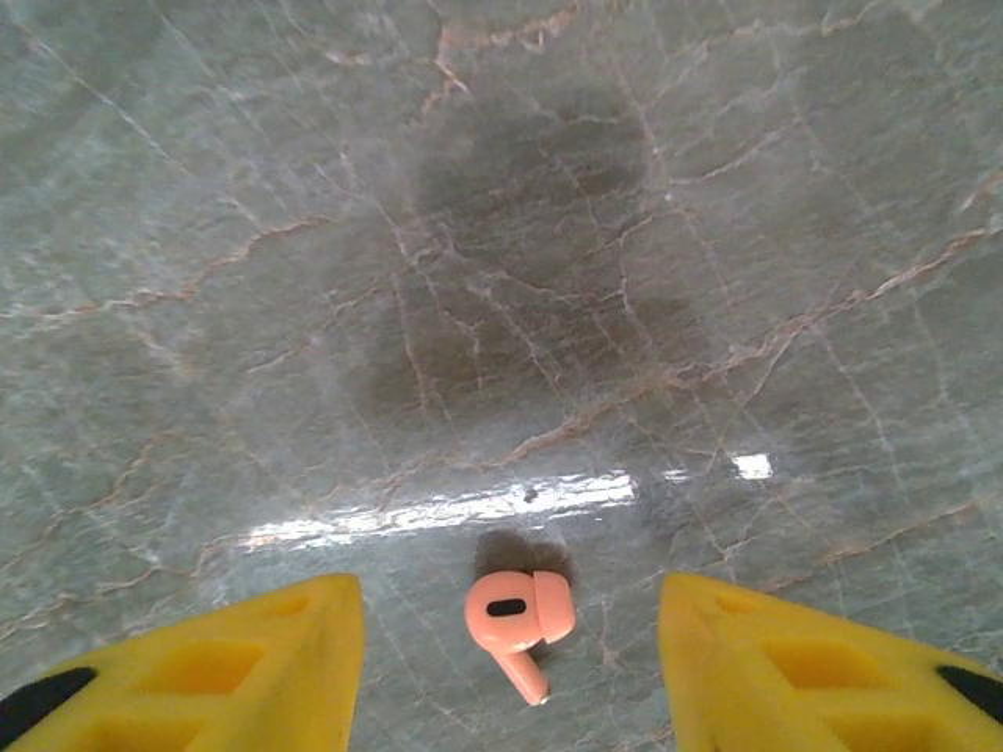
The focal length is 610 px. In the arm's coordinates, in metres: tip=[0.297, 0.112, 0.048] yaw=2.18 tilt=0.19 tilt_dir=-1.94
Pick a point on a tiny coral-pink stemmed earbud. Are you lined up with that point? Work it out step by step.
Tiny coral-pink stemmed earbud: at (517, 616)
Where the gripper would land: (526, 502)
Offset right in the picture ≈ -0.001 m
Offset up in the picture ≈ -0.019 m
Picture right, in the arm's axes = (cos(yaw), sin(yaw)) = (cos(2.18), sin(2.18)) = (-0.572, 0.820)
Picture up, in the arm's axes = (-sin(yaw), cos(yaw)) = (-0.820, -0.572)
Move = offset right × picture right + offset up × picture up = -0.001 × (-0.572, 0.820) + (-0.019) × (-0.820, -0.572) = (0.016, 0.010) m
Target = tip + move = (0.297, 0.112) + (0.016, 0.010) = (0.313, 0.122) m
Distance to move = √(0.016² + 0.010²) = 0.019 m
Lined up (within 0.02 m)? 0.019 < 0.02, so yes
